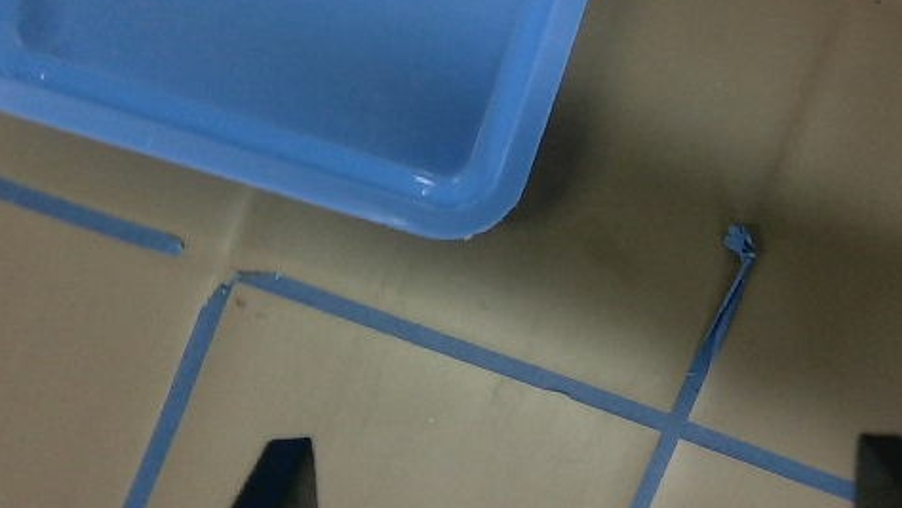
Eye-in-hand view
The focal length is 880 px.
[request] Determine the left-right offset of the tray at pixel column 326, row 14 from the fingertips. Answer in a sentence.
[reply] The lateral offset of the tray at pixel column 326, row 14 from the gripper fingertips is 10.5 cm left.
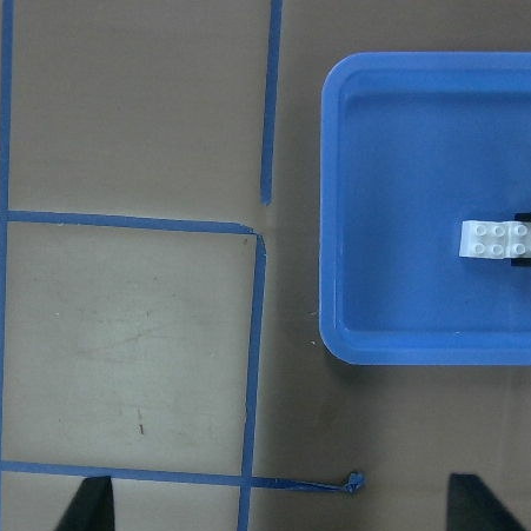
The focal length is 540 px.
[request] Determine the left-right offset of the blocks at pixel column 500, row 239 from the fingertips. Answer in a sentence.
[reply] The lateral offset of the blocks at pixel column 500, row 239 from the gripper fingertips is 21.5 cm right.
